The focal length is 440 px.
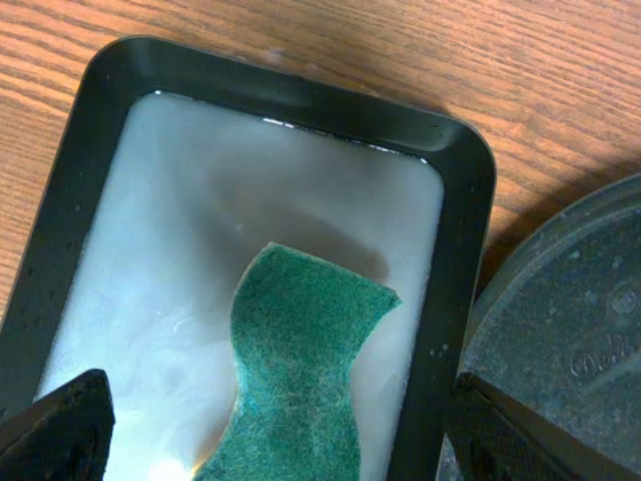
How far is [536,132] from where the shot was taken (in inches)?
9.93

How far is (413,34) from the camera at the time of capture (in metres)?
0.248

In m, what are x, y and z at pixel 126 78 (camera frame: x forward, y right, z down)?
(0.200, -0.093, -0.078)

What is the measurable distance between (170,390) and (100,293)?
5.8cm

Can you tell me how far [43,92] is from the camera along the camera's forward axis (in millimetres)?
213

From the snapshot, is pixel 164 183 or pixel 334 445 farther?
pixel 164 183

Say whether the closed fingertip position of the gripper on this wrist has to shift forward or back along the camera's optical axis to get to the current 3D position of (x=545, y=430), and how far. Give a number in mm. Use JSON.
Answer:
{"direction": "back", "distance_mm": 23}

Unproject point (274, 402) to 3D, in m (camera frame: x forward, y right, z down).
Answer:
(0.183, -0.020, 0.069)

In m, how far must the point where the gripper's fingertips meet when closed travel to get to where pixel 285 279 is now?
0.095

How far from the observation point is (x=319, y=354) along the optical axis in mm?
187

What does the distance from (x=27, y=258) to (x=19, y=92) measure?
0.102 meters

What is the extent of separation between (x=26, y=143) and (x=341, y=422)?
20.6cm

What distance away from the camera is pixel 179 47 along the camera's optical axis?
186mm

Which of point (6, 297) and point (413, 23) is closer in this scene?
point (6, 297)

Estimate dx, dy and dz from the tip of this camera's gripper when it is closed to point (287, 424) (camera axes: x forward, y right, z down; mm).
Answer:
(86, -4, 43)

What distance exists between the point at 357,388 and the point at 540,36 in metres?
0.223

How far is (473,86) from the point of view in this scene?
250mm

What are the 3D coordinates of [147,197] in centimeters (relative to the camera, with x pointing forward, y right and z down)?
(21.2, -8.7, -2.2)

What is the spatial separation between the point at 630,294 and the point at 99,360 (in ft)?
0.909

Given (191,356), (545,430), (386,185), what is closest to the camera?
(545,430)

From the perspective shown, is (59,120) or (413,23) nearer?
(59,120)

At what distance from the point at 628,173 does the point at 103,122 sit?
28.2 centimetres

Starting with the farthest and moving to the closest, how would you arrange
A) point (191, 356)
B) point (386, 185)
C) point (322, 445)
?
1. point (386, 185)
2. point (191, 356)
3. point (322, 445)

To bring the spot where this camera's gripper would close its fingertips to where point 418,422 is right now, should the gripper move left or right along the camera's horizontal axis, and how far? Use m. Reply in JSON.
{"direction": "right", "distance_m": 0.054}

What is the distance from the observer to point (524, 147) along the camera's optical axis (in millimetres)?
250

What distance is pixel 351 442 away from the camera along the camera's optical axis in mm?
192

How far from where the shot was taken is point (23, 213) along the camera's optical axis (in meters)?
0.204
